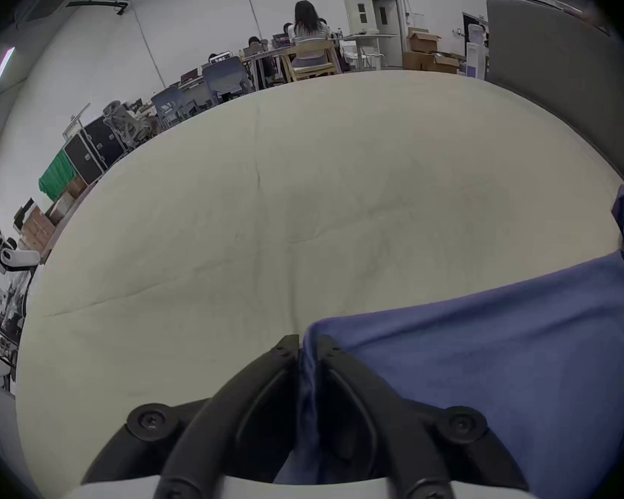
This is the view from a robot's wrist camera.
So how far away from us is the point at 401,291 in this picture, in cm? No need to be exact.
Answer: Estimated at 12 centimetres.
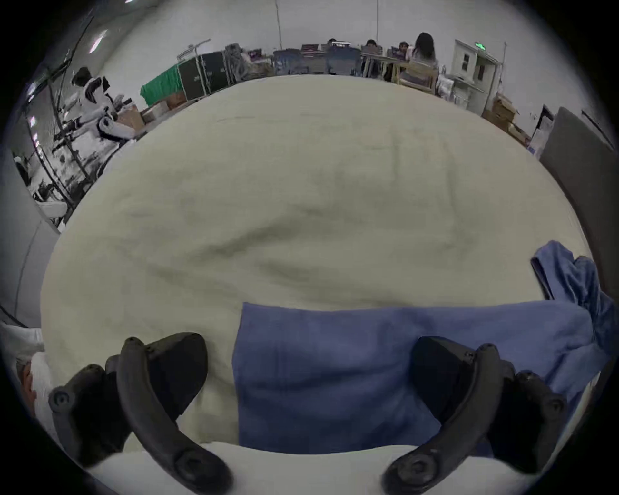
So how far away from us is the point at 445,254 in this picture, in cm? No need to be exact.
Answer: Estimated at 10 centimetres.
